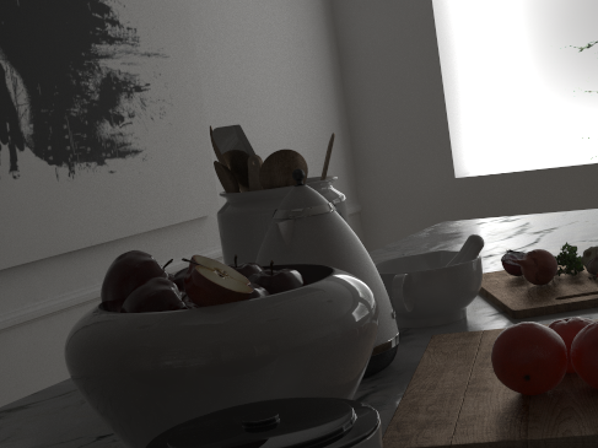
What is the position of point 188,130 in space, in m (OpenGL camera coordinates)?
(-0.36, 0.30, -3.55)

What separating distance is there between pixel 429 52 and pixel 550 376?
367 centimetres

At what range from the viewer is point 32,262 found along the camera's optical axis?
2.94 m

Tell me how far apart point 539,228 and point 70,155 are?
1.40 m

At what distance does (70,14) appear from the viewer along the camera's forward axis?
3.09 meters

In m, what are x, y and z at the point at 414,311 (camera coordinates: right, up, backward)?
(0.15, -0.11, -1.40)

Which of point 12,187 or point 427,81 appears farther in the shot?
point 427,81

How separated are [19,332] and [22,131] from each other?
0.53 metres

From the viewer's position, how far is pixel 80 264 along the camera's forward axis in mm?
3105

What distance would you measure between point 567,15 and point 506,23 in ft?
0.89

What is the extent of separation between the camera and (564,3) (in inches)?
180

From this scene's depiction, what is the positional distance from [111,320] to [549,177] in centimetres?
363

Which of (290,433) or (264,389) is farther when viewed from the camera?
(264,389)

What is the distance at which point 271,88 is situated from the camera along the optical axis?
13.6 ft

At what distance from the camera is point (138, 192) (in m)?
3.30

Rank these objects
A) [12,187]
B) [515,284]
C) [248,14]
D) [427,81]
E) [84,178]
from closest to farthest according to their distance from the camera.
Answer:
[515,284] → [12,187] → [84,178] → [248,14] → [427,81]

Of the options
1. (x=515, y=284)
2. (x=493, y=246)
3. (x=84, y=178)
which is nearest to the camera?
(x=515, y=284)

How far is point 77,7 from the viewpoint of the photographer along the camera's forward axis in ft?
10.2

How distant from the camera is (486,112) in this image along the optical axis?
15.8 ft

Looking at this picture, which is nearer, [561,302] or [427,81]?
[561,302]

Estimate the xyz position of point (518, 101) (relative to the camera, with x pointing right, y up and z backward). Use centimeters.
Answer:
(96, 54, -473)

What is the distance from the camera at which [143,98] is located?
11.0ft

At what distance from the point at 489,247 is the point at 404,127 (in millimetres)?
2535
